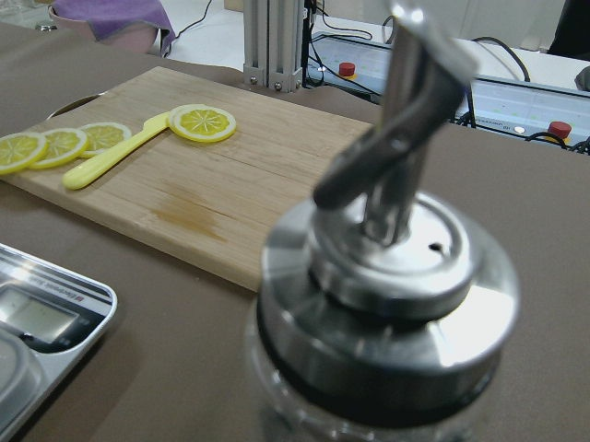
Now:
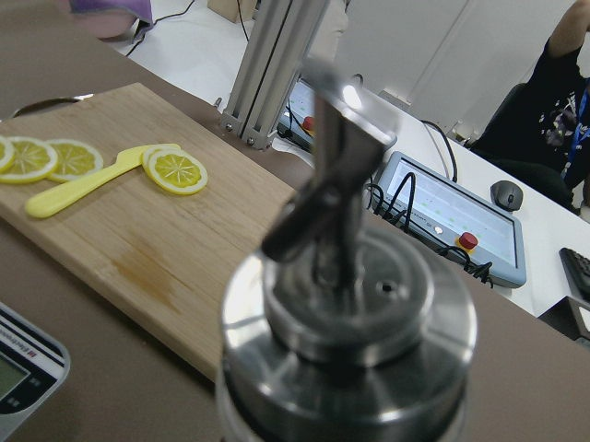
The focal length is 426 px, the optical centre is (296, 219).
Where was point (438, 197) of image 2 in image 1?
[511, 100]
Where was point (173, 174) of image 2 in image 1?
[200, 125]
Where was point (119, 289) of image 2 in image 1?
[160, 232]
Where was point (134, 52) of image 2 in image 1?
hidden
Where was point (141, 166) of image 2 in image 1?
[168, 128]
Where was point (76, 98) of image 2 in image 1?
[102, 94]
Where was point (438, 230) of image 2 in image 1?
[519, 130]
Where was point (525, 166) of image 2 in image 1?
out of view
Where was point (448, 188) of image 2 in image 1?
[522, 89]
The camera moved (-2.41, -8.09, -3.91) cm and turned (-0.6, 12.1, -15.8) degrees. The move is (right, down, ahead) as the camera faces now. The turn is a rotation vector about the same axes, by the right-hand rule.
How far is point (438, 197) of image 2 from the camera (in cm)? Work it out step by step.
Same point in image 1: (511, 100)
Lens distortion: small
Corrected for the turn = (511, 100) rotated by (0.6, -12.1, 15.8) degrees = (431, 152)
Parallax in y = 152 - 197 = -45 px
Pixels from centre = 152 - 219 = -67 px
Depth = (focal length * move down - pixels from centre * move ahead) / parallax = (426 * (-8.09) - (-67) * (-3.91)) / (-45) = (-3446.34 - 261.97) / (-45) = -3708.31 / (-45) = 82.4 cm
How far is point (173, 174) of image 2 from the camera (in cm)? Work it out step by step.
Same point in image 1: (200, 125)
Lens distortion: small
Corrected for the turn = (200, 125) rotated by (0.6, -12.1, 15.8) degrees = (133, 77)
Parallax in y = 77 - 174 = -97 px
Pixels from centre = 77 - 219 = -142 px
Depth = (focal length * move down - pixels from centre * move ahead) / parallax = (426 * (-8.09) - (-142) * (-3.91)) / (-97) = (-3446.34 - 555.22) / (-97) = -4001.56 / (-97) = 41.3 cm
